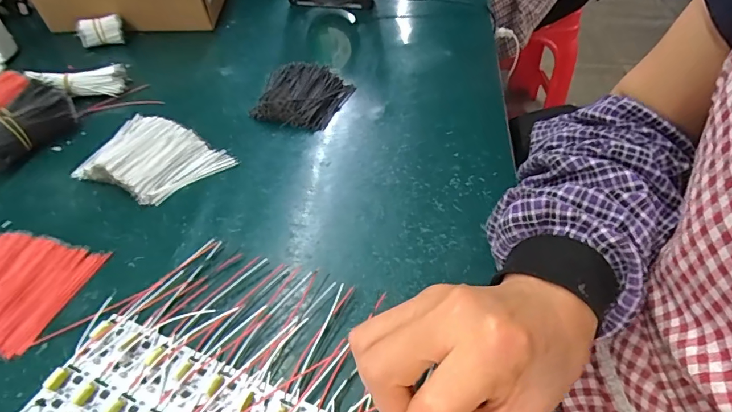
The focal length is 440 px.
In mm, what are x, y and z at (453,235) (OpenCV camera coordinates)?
(69, 24, 345)

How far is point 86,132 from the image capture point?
0.456m

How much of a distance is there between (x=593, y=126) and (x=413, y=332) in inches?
8.77

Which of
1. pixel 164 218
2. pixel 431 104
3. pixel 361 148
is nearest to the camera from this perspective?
pixel 164 218

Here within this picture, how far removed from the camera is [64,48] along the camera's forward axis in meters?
0.613

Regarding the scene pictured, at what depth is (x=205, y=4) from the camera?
1.983 ft

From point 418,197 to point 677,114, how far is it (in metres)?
0.190

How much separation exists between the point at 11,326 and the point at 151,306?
0.090m

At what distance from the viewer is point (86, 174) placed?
15.78 inches

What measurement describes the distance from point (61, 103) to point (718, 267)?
54.2 centimetres

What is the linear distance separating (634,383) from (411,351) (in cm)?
18.7

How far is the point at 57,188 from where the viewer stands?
1.313ft

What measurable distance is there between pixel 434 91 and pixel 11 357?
42.4cm

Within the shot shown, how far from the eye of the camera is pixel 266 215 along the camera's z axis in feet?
1.206

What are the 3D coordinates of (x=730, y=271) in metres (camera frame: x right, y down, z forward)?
(0.160, 0.029, 0.193)

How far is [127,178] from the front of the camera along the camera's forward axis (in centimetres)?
38.4

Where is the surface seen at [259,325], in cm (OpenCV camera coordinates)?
(-7.2, 8.1, 29.6)

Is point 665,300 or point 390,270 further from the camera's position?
point 390,270

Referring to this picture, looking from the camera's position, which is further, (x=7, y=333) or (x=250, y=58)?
(x=250, y=58)

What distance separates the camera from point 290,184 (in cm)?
38.9

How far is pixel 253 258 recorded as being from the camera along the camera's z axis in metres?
0.333

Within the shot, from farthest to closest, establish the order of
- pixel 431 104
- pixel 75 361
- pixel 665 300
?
pixel 431 104 > pixel 75 361 > pixel 665 300

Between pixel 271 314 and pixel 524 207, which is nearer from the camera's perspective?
pixel 524 207
